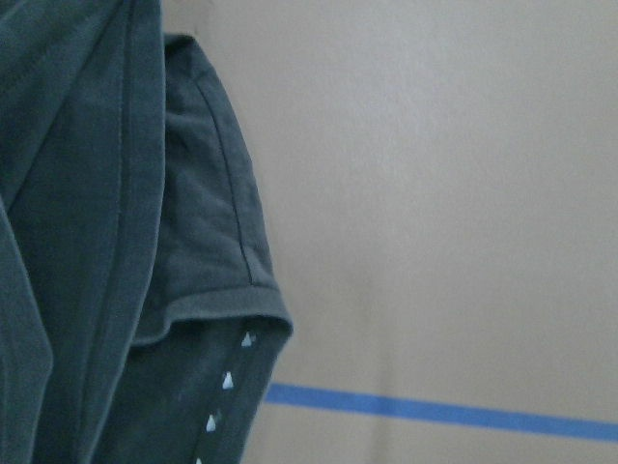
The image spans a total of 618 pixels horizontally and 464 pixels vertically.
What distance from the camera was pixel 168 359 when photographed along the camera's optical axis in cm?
21.0

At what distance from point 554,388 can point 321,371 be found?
0.415 feet

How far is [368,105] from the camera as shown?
0.833 feet

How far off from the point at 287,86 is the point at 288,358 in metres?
0.15

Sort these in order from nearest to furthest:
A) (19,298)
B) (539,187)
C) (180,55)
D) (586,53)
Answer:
1. (19,298)
2. (180,55)
3. (539,187)
4. (586,53)

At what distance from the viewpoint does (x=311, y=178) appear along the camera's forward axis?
24.0cm

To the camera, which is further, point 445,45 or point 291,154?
point 445,45

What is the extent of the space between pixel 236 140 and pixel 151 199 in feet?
0.17

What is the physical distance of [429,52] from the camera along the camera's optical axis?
0.876 feet

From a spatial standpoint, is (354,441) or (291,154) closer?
(354,441)

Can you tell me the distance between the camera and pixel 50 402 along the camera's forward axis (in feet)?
0.64

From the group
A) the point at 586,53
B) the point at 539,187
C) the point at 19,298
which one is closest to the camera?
the point at 19,298

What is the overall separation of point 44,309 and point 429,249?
19.1 cm

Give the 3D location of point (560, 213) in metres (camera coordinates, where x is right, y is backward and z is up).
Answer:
(0.145, -0.258, 0.010)

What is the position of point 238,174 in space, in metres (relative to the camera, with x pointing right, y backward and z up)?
(-0.037, -0.231, 0.029)

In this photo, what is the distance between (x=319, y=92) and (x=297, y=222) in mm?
76

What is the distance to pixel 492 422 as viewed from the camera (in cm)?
22.9

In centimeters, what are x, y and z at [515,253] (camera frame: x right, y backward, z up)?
(11.4, -24.9, -1.3)

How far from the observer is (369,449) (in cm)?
21.8

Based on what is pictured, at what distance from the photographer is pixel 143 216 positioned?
0.710 ft

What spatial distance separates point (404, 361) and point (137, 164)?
166 mm

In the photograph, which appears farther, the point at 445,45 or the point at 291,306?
the point at 445,45

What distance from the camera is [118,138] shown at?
0.22 meters
